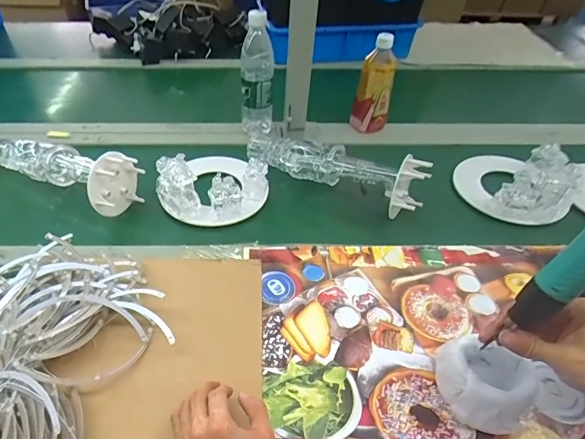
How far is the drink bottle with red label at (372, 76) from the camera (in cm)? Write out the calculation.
Endpoints: (389, 32), (365, 133)
Physical size ≈ 21.2 cm
Size in pixels = √((389 − 365)² + (133 − 32)²) = 104 px
Focal length ≈ 410 px
Distance = focal length × physical size / size in pixels = 410 × 21.2 / 104 = 83.6 cm
